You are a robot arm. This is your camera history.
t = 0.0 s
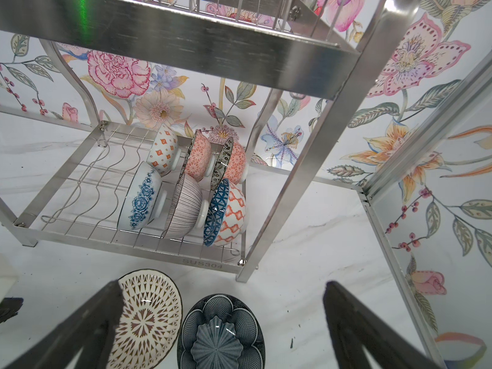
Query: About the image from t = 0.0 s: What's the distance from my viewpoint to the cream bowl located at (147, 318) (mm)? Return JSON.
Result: {"estimate_mm": 301}
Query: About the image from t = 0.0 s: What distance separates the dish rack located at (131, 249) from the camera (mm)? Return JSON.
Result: {"estimate_mm": 308}
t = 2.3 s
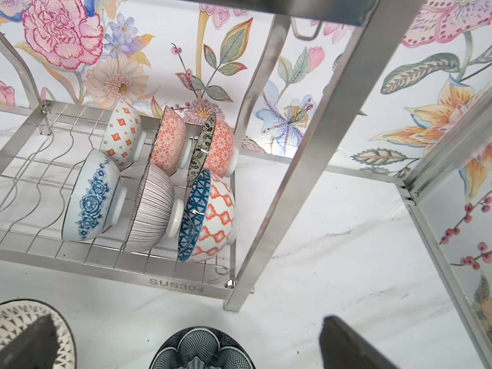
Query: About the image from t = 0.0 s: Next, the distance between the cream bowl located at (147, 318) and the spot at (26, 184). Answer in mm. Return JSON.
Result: {"estimate_mm": 380}
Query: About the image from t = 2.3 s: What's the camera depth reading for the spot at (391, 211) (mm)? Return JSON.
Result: {"estimate_mm": 574}
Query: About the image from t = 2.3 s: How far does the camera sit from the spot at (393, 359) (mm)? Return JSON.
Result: {"estimate_mm": 395}
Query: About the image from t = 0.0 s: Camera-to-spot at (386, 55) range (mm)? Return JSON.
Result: {"estimate_mm": 138}
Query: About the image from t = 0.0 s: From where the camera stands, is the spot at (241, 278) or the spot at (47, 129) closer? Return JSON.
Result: {"estimate": "spot at (241, 278)"}
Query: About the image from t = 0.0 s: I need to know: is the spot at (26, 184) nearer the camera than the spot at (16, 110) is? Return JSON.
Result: {"estimate": true}
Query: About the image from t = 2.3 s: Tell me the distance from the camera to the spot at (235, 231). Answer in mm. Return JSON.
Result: {"estimate_mm": 332}
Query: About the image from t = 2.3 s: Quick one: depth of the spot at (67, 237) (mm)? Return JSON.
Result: {"estimate_mm": 278}
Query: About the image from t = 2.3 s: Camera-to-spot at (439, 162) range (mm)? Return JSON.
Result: {"estimate_mm": 610}
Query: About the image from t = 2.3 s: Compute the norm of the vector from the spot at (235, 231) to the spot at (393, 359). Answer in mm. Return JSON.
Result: {"estimate_mm": 254}
